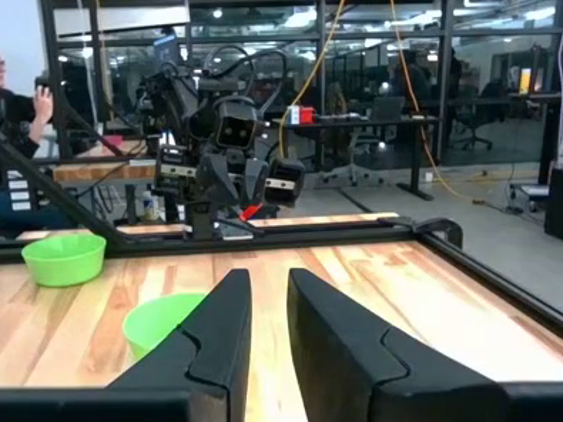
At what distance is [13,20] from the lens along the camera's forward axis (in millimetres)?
2661

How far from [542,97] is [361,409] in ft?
13.07

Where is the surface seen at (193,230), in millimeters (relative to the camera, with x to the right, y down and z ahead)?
(-150, 32, 772)

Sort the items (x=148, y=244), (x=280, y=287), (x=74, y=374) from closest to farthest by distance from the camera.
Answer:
(x=74, y=374) → (x=280, y=287) → (x=148, y=244)

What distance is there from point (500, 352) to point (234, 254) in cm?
41.7

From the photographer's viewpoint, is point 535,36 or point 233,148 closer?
point 233,148

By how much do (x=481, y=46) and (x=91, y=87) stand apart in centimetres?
356.9

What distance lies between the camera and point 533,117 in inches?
184.45

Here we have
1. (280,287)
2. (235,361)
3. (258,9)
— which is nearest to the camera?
(235,361)

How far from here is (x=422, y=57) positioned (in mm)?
4559

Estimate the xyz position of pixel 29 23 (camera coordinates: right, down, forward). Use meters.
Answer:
(-1.533, -1.142, 2.669)

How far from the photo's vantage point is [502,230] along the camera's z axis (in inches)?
129.37

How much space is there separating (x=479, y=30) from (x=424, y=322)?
4.72 metres

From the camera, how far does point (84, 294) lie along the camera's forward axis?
0.60 m

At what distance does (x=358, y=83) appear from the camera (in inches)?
179.44

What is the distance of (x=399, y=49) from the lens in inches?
176.31

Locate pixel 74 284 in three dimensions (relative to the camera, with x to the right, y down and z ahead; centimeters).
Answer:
(-29.6, 10.5, 63.4)

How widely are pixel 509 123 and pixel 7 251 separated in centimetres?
486.9

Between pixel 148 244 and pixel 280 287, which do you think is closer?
pixel 280 287

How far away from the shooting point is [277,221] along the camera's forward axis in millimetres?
886

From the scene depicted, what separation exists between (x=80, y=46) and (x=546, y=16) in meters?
4.22

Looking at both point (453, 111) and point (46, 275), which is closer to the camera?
point (46, 275)

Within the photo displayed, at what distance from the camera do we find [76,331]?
0.51 meters
